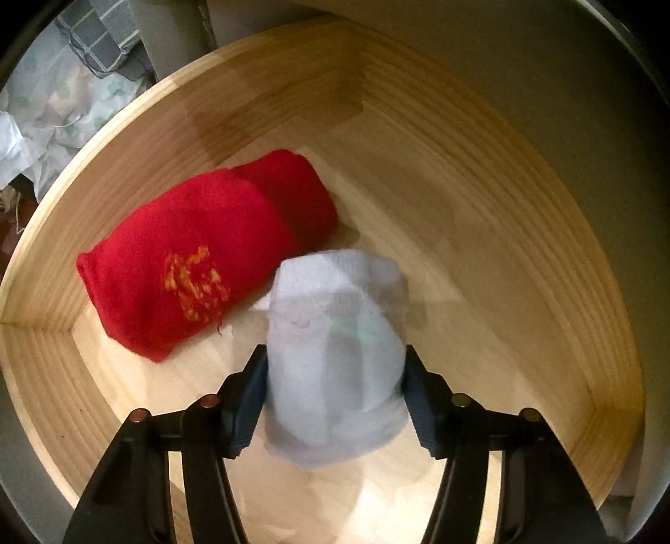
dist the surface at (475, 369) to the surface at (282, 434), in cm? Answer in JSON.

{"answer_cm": 12.2}

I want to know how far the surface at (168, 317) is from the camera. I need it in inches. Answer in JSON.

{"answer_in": 3.8}

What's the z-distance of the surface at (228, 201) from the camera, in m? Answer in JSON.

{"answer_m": 0.100}

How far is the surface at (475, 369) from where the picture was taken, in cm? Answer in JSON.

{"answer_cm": 14.1}

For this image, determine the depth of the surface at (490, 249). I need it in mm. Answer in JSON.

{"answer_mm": 155}

